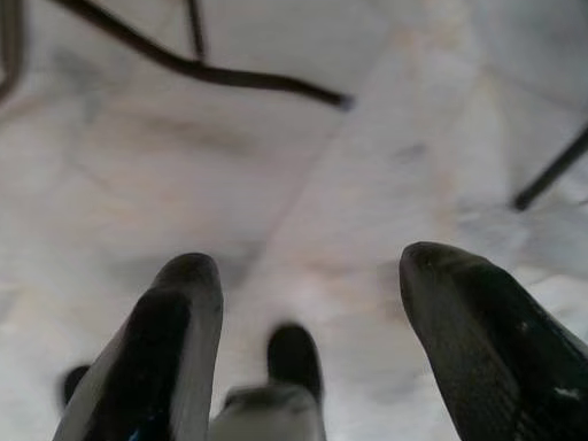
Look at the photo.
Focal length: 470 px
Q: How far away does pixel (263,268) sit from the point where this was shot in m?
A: About 0.659 metres.
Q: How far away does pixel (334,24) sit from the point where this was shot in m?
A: About 0.798 metres.
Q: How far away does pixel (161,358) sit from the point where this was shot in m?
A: About 0.060 metres.
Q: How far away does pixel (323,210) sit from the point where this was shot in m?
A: About 0.675 metres.
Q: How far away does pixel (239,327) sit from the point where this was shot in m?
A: About 0.642 metres.
